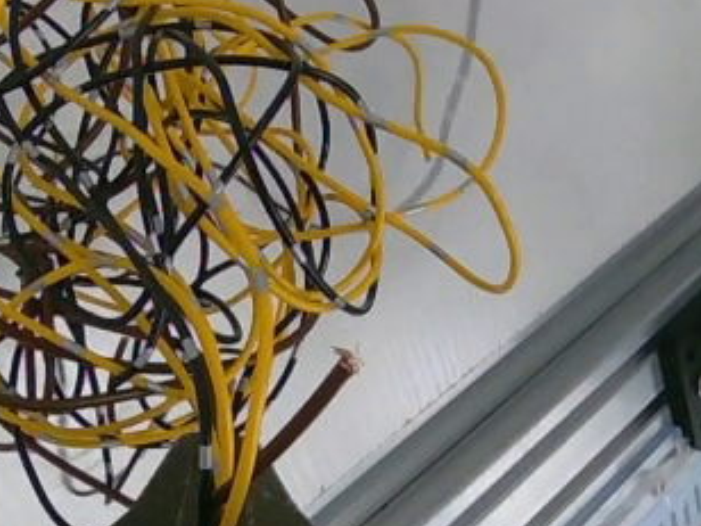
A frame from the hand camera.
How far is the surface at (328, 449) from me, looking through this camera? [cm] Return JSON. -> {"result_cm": 31.3}
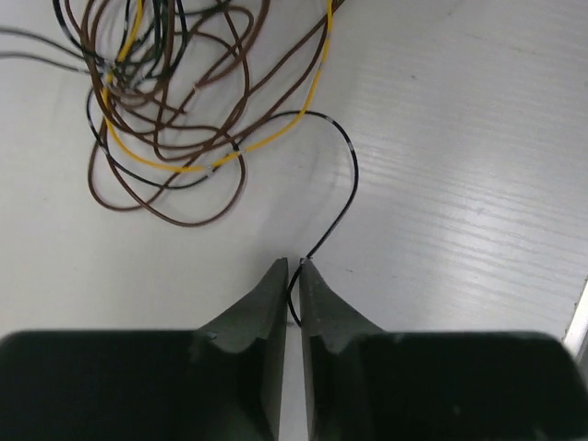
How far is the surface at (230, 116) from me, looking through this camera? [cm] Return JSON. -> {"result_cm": 15.4}
